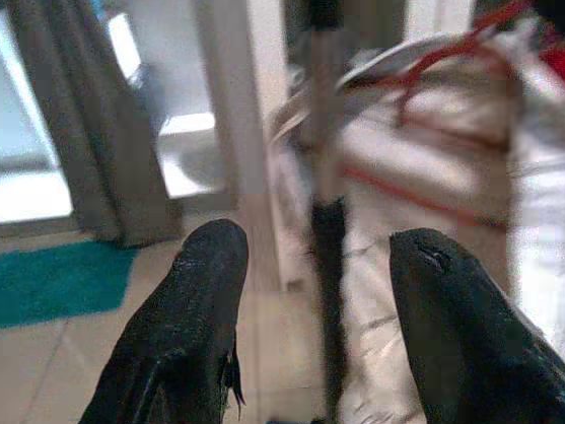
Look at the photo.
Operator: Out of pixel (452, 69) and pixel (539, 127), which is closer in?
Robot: Comparing pixel (452, 69) and pixel (539, 127), the smaller distance from the camera belongs to pixel (539, 127).
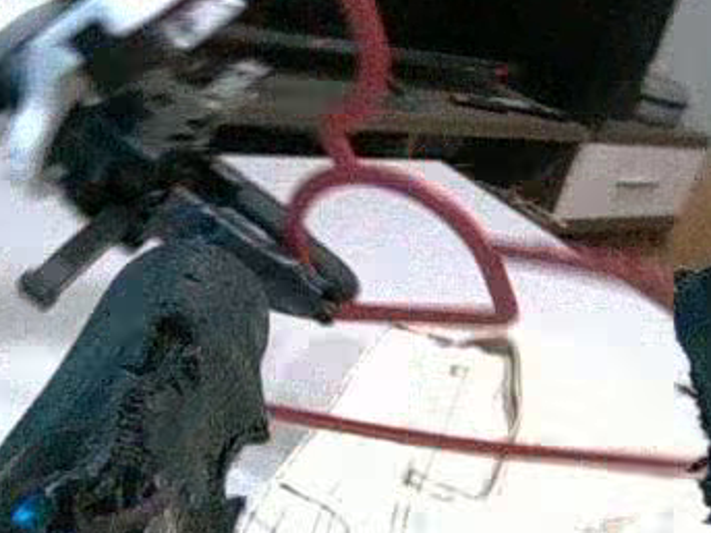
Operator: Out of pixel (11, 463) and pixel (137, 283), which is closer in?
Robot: Comparing pixel (11, 463) and pixel (137, 283), the smaller distance from the camera belongs to pixel (11, 463).
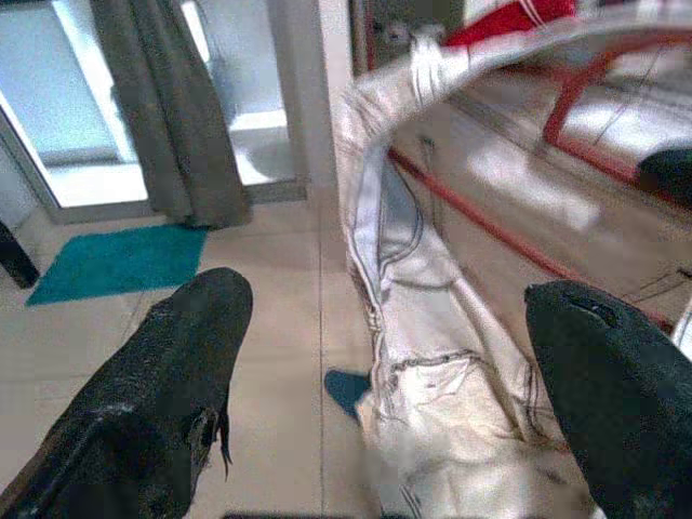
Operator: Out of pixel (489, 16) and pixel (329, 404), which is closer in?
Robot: Comparing pixel (489, 16) and pixel (329, 404), the smaller distance from the camera belongs to pixel (489, 16).
